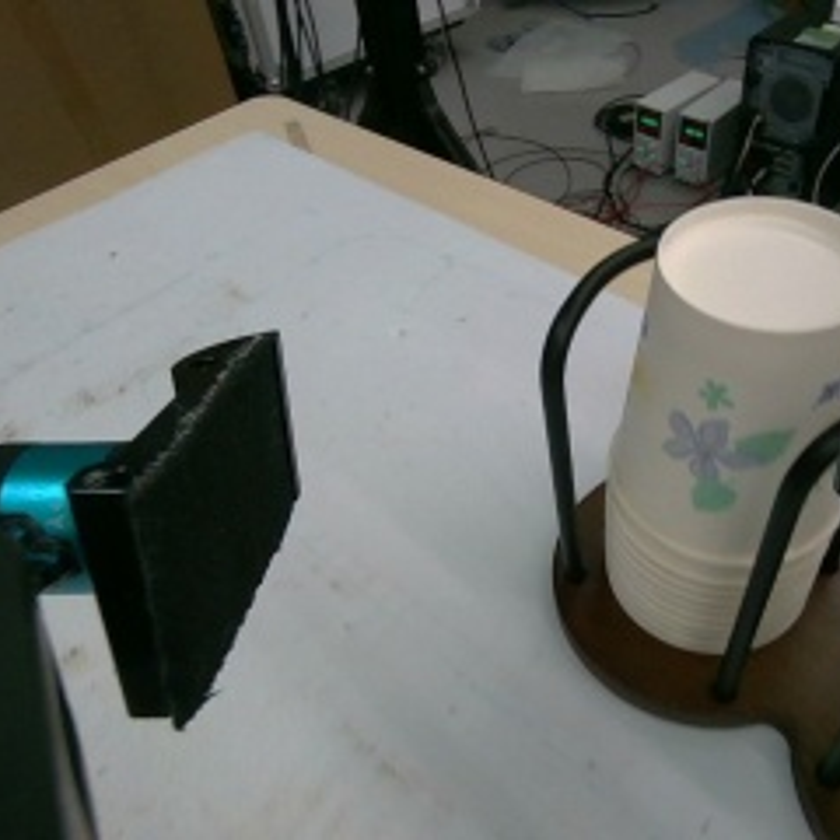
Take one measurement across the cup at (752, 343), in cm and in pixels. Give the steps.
Physical span ≈ 10.6 cm
Endpoints: (699, 575), (786, 200)
Span in the image = √((786 − 699)² + (575 − 200)²) = 385 px
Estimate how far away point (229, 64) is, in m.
1.857
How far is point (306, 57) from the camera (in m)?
1.184
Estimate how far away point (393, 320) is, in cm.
40.7
